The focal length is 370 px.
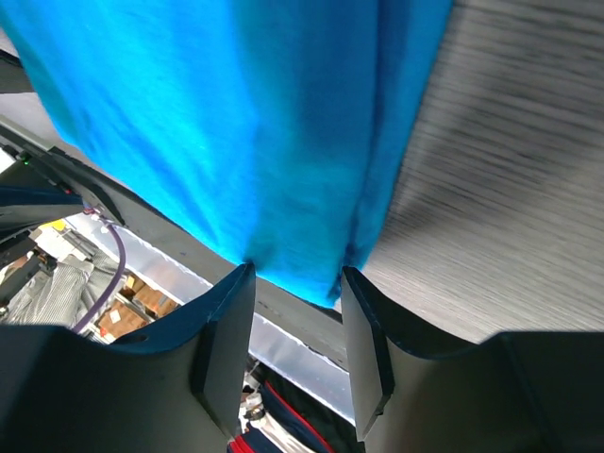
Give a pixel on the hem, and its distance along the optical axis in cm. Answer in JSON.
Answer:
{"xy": [310, 263], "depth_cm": 13.7}

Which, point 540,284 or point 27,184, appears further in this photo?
point 27,184

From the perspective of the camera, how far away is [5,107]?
13.08 inches

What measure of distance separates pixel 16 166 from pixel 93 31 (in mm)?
351

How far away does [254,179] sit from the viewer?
11.3 centimetres

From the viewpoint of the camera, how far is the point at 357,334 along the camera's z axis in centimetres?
10.1

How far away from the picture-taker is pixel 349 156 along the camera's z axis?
0.096 metres

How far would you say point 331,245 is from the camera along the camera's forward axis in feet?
0.413

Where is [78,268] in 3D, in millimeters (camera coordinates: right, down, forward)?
(-831, 156, 1355)

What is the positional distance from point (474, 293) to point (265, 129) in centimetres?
9.1

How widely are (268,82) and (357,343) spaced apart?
2.80 inches

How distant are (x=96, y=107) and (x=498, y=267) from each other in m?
0.161

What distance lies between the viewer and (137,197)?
1.015ft

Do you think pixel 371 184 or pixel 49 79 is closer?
pixel 371 184

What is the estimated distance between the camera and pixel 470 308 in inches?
5.42

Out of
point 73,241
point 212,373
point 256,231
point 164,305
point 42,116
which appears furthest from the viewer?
point 164,305

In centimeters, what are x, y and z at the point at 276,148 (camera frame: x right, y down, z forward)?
(-0.7, -2.1, 10.0)

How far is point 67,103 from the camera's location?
0.170 m
